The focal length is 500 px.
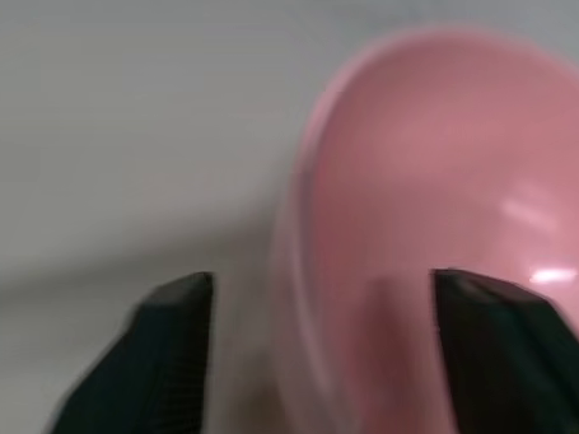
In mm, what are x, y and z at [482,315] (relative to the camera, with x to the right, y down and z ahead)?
(30, 15, 77)

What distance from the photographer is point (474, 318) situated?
0.260ft

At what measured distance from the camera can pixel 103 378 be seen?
0.07 m

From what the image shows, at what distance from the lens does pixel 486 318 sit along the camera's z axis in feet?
0.25

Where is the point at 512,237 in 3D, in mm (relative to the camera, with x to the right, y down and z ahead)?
(70, 6, 158)

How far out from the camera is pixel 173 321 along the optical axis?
0.241ft

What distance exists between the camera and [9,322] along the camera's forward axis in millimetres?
104

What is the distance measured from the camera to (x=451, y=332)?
91 mm

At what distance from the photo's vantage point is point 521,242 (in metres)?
0.16

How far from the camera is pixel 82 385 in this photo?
6.5 centimetres

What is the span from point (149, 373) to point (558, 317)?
5.8 centimetres

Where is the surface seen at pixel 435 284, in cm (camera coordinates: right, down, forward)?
(2.8, 1.3, 9.8)

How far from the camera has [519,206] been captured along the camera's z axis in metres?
0.16
